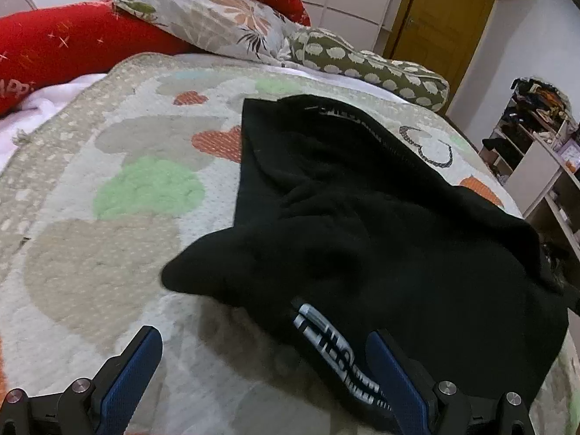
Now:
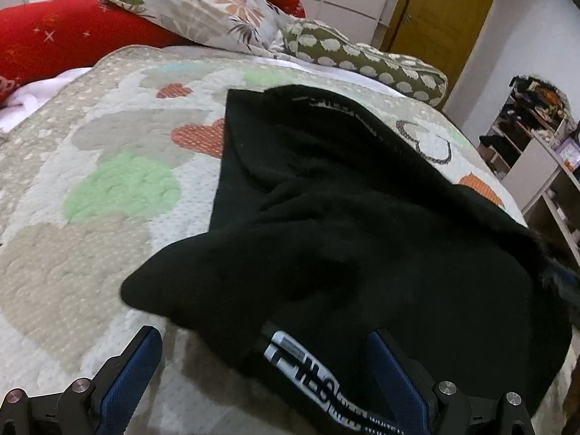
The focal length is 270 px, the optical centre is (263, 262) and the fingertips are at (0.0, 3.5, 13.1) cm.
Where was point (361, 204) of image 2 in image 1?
[367, 205]
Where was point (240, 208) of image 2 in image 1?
[260, 207]
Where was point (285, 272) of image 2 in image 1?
[304, 261]
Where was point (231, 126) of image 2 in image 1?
[248, 133]
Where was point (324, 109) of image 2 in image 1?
[332, 117]
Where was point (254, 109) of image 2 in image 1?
[268, 117]
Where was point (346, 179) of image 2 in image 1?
[353, 182]
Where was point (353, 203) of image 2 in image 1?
[361, 202]
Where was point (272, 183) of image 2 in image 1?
[289, 185]
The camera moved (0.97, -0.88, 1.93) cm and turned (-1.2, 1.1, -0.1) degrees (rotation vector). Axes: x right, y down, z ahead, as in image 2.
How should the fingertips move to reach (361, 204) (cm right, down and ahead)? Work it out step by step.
Same point in image 1: (367, 205)
Lens distortion: small
With the camera's turn undone = (367, 205) rotated by (1.2, -1.1, 0.1) degrees = (362, 200)
Disparity in y = 200 - 204 = -4 px, too small to triangulate
Depth by eye ≈ 16.2 cm
Right of the camera ≈ 6.2 cm
Down from the camera ≈ -3.7 cm
Offset = (right, down, depth) - fingertips = (6.2, -3.7, 16.2) - (0.0, 3.5, 13.1) = (6.2, -7.2, 3.1) cm
If I closed now, would that point be between the fingertips? no
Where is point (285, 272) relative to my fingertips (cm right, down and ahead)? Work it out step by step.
Same point in image 1: (304, 261)
Lens distortion: small
With the camera's turn undone = (304, 261) rotated by (1.2, -1.1, 0.1) degrees = (299, 255)
Disparity in y = 255 - 272 = -17 px
Pixels from centre = 255 - 262 = -7 px
Depth = (focal length * move down - pixels from centre * move ahead) / disparity = (270 * (-0.88) - (-7) * 1.93) / (-17) = (-237.6 - (-13.51)) / (-17) = -224.09 / (-17) = 13.2 cm
Right of the camera = (x - centre x) * depth / focal length = (285 - 263) * 13.2 / 270 = 1.1 cm
Down from the camera = (y - centre y) * depth / focal length = (272 - 262) * 13.2 / 270 = 0.5 cm
Offset = (right, down, depth) - fingertips = (1.1, 0.5, 13.2) - (0.0, 3.5, 13.1) = (1.1, -3.0, 0.1) cm
If I closed now, would that point be between the fingertips? no
